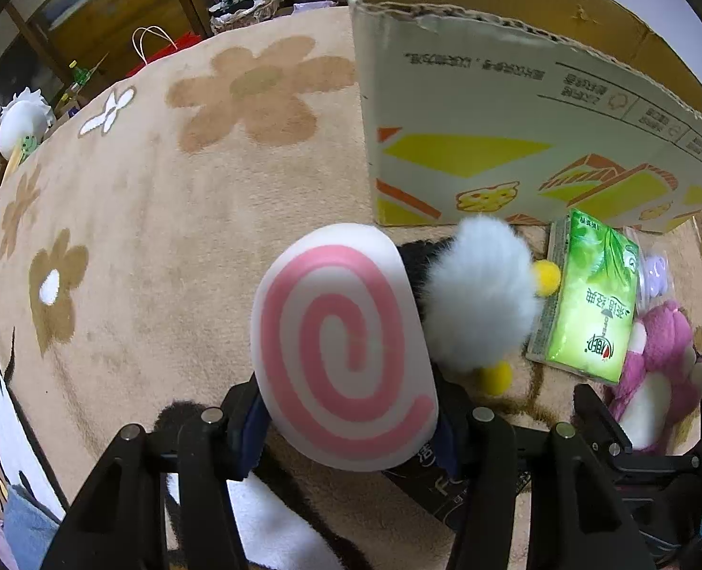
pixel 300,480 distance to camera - 11.3cm.
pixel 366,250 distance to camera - 8.7cm.
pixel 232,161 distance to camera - 15.9cm.
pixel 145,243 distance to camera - 14.9cm.
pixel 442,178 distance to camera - 9.9cm.
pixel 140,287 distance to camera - 14.2cm.
